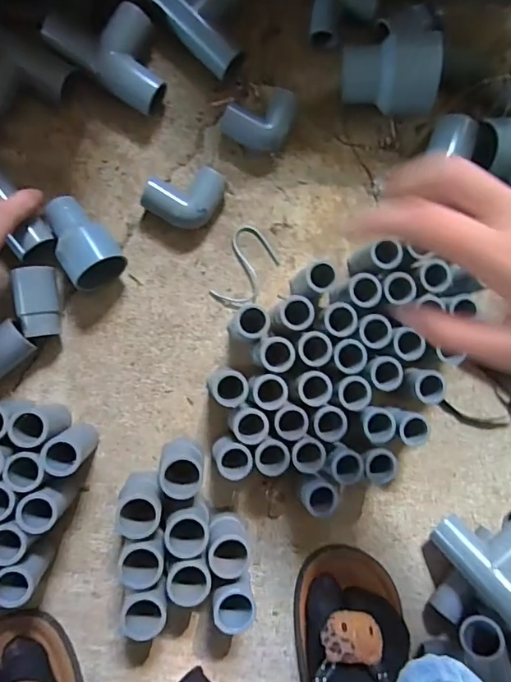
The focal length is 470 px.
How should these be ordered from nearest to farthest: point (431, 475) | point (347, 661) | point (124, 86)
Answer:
1. point (347, 661)
2. point (124, 86)
3. point (431, 475)

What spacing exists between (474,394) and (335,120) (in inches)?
11.72

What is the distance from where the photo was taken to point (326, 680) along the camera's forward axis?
374mm

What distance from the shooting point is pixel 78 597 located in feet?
1.305

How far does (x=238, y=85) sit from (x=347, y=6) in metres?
0.129

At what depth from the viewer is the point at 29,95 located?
39.7 cm

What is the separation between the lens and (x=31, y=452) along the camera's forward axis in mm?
338

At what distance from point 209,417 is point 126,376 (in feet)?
0.265

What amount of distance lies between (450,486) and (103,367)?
0.345 metres

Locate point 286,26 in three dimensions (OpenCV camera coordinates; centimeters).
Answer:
(2.9, -29.1, 43.1)

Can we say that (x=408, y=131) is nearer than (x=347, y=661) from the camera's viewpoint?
No

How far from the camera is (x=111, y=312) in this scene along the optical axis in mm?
411

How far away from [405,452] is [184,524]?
0.720 feet

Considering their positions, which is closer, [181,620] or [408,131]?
[181,620]

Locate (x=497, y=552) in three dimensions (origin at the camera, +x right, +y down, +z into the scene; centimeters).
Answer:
(20.8, 18.2, 40.1)

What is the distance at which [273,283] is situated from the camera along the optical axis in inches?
16.89

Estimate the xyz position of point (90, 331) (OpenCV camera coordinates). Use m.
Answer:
(-0.145, -0.008, 0.409)

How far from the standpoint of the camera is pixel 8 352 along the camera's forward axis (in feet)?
1.219

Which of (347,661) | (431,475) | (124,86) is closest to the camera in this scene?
(347,661)

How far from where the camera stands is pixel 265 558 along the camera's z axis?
423 millimetres

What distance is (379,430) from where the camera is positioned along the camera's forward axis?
38.9 centimetres

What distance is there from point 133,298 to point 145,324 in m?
0.025

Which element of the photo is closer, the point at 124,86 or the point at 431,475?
the point at 124,86
